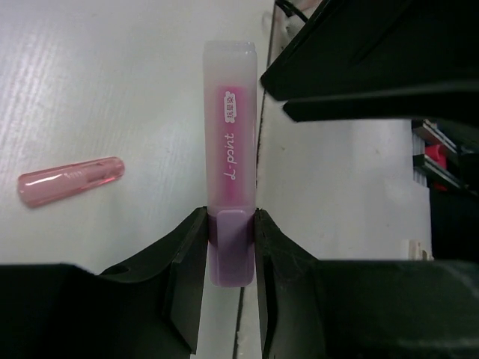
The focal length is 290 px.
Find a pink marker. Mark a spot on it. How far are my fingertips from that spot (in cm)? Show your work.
Where the fingertips would meet: at (229, 216), depth ≈ 14.9 cm
Pink marker: at (230, 63), depth ≈ 12.6 cm
Forward = object depth - fingertip depth = 12.6 - 14.9 = -2.3 cm
Right of the fingertips ≈ 0.1 cm
Down from the fingertips ≈ -6.9 cm
Total distance = √(forward² + right² + down²) = √((-2.3)² + 0.1² + (-6.9)²) = 7.3 cm
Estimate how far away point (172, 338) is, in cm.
7.4
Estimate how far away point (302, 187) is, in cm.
45.6
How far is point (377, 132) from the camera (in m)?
0.639
